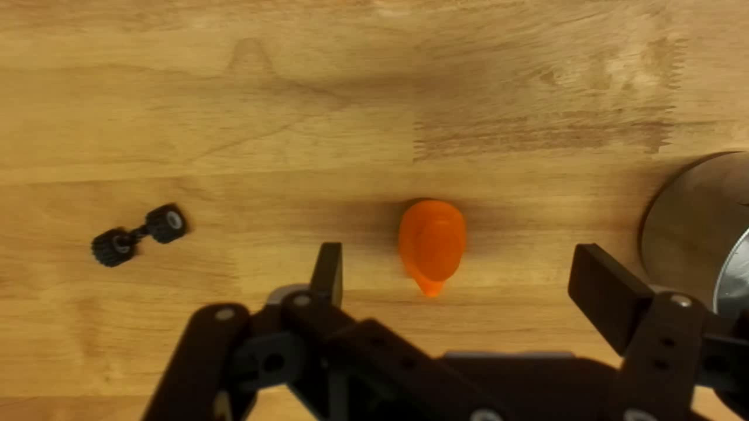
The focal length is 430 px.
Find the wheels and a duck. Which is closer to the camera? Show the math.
Wheels: at (139, 234), depth ≈ 25.0 cm
Duck: at (432, 240), depth ≈ 22.5 cm
Depths: 22.5 < 25.0
Closer to the camera: duck
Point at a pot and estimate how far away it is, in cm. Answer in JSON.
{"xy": [681, 228], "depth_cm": 21.2}
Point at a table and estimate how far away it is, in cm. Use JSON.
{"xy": [351, 140], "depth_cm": 23.7}
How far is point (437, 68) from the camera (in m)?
0.224
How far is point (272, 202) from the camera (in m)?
0.251
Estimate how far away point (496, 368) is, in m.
0.092
